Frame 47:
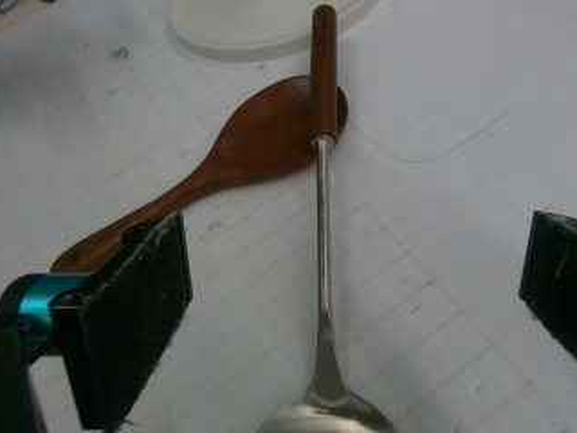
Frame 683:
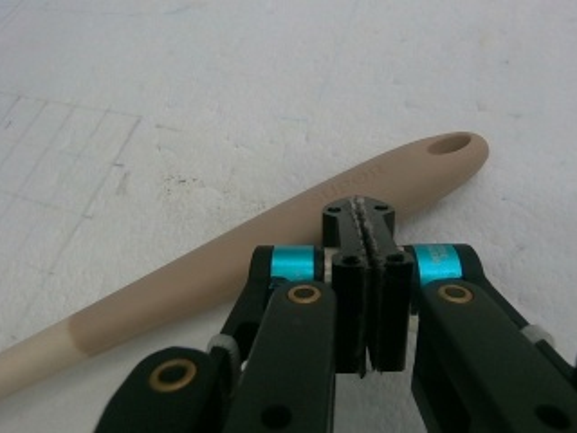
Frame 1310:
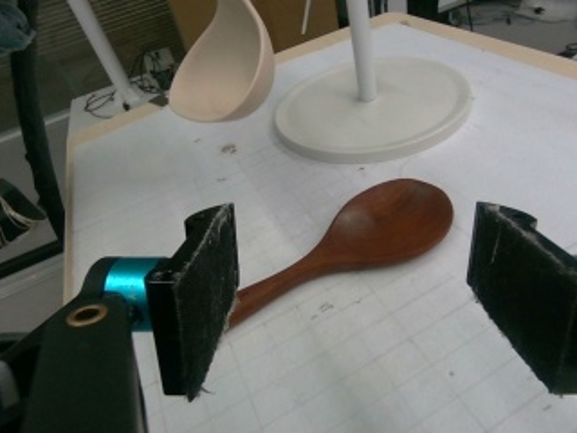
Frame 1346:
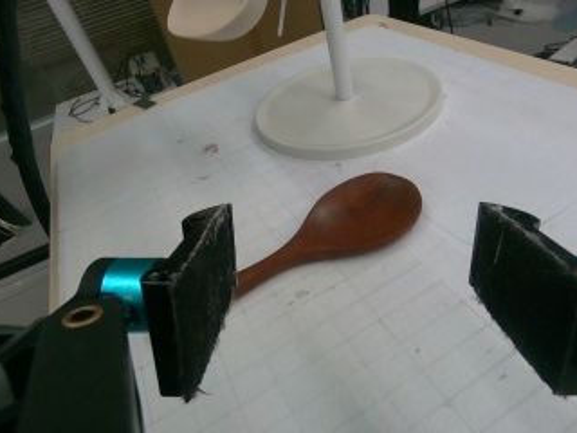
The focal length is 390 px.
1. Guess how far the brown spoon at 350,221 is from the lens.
About 290 millimeters.
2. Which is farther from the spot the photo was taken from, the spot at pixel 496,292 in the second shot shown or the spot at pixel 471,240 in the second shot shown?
The spot at pixel 471,240 in the second shot shown is further.
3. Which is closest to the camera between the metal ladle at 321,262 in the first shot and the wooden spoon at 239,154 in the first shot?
The metal ladle, by the look of it.
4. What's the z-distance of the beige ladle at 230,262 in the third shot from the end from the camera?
Somewhere near 100 millimeters.
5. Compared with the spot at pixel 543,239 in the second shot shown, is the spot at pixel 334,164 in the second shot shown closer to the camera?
No.
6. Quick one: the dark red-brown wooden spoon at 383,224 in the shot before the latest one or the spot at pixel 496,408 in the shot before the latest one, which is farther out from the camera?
The dark red-brown wooden spoon at 383,224 in the shot before the latest one is the farther one.
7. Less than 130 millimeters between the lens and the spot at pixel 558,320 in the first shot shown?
Yes.
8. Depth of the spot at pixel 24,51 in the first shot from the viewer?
Somewhere near 433 millimeters.
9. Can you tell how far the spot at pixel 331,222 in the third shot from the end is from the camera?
Looks like 90 millimeters.
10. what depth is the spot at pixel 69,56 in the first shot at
Approximately 402 millimeters.
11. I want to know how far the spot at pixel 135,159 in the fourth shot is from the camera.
The depth is 467 millimeters.
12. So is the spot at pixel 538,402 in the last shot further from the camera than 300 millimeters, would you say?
No.
